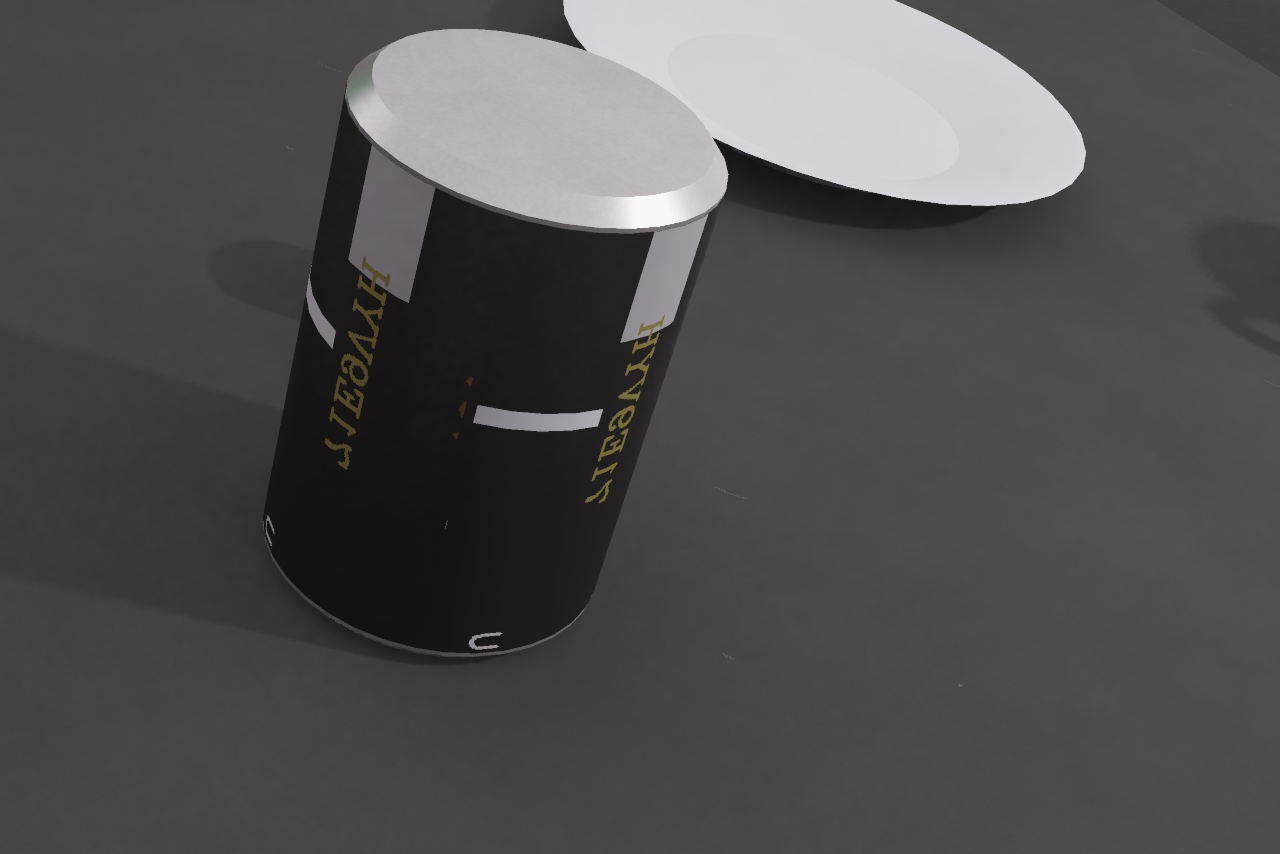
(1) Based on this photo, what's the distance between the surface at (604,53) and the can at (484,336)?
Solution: about 0.311 m
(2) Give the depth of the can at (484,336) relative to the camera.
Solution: about 0.327 m
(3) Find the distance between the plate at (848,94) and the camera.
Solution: about 0.682 m
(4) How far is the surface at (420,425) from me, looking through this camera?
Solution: about 0.340 m
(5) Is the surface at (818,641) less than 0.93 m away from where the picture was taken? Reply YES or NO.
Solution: YES
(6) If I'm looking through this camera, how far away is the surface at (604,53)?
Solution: about 0.617 m
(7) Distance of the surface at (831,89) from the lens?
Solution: about 0.681 m
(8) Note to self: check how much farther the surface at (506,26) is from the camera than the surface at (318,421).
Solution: about 0.304 m
